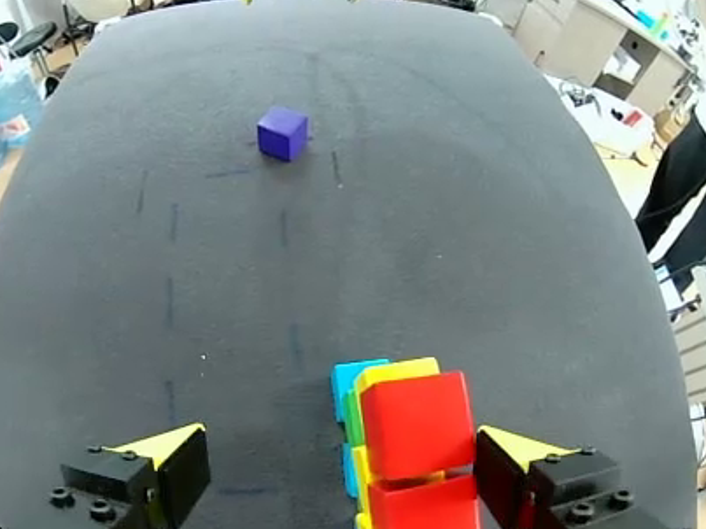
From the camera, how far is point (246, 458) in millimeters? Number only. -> 190
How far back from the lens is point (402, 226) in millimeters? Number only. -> 281
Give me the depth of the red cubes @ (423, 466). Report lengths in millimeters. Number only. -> 96
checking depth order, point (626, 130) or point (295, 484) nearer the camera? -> point (295, 484)
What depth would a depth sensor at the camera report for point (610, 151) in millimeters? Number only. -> 1755
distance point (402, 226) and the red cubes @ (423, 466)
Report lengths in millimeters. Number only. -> 206
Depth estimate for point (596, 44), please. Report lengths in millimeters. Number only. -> 1367
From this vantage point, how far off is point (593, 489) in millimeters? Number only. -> 59
